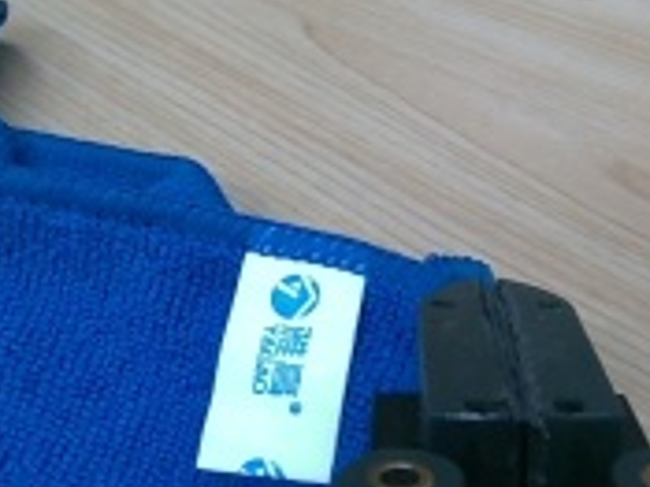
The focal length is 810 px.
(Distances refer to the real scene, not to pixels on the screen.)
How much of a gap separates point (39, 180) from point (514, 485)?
0.407ft

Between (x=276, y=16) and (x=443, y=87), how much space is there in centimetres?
5.4

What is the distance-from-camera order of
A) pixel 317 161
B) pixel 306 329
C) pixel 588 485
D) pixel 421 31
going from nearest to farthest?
pixel 588 485
pixel 306 329
pixel 317 161
pixel 421 31

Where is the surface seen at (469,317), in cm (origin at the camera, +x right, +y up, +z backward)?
(1.9, -1.0, -10.3)

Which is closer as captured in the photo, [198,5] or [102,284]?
[102,284]

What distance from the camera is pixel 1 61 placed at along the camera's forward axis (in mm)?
224

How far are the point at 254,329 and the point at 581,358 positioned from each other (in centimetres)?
6.8

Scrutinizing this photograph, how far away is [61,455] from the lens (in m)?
0.124

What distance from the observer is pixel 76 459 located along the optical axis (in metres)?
0.123

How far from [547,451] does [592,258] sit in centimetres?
9.1

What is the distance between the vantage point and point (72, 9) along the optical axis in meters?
0.235

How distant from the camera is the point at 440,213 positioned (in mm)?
171

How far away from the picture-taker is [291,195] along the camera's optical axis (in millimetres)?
180

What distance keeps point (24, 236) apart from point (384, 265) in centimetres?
6.7

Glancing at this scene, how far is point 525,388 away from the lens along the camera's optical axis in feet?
0.274

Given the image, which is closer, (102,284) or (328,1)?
(102,284)

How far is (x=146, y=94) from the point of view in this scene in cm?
20.8

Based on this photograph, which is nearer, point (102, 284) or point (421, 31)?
point (102, 284)

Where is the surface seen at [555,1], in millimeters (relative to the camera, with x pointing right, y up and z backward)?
(61, 64, -213)

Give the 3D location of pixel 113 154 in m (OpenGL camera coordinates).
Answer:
(-0.045, 0.019, -0.185)

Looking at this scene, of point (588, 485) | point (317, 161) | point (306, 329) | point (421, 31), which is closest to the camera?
point (588, 485)

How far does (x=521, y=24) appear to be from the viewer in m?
0.208
